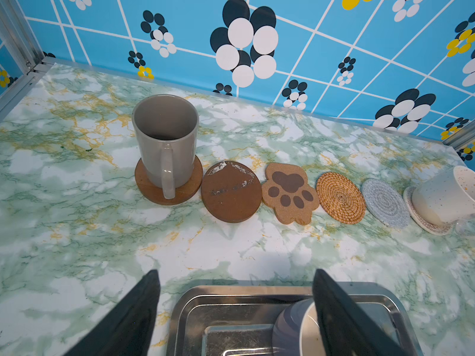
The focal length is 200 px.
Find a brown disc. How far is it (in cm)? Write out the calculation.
Pixel: (232, 192)
Endpoints: (202, 184), (261, 199)
Size in the image = √((261 − 202)² + (199 − 184)²) = 61 px
Actual size ≈ 10.7 cm
Distance from the camera = focal length × actual size ÷ size in the image = 200 × 10.7 ÷ 61 = 35.1 cm
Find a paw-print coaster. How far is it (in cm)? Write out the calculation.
Pixel: (289, 195)
Endpoints: (287, 224), (294, 165)
Size in the image = √((294 − 287)² + (224 − 165)²) = 59 px
Actual size ≈ 12.1 cm
Distance from the camera = focal length × actual size ÷ size in the image = 200 × 12.1 ÷ 59 = 41.0 cm
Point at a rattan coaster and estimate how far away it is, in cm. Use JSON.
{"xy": [342, 202], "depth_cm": 40.0}
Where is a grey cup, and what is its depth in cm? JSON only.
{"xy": [164, 115], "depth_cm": 28.7}
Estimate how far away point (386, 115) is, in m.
0.598
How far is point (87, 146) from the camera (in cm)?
34.2
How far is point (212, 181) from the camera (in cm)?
35.0
